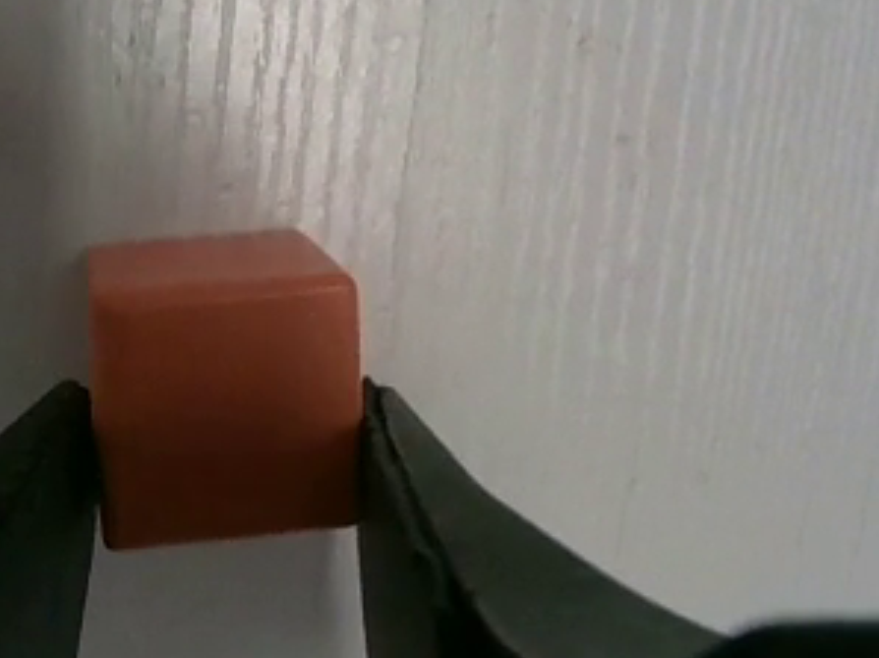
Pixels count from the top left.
the small orange cube camera distance ... 12.8 centimeters
the small orange cube span across ... 3.0 centimeters
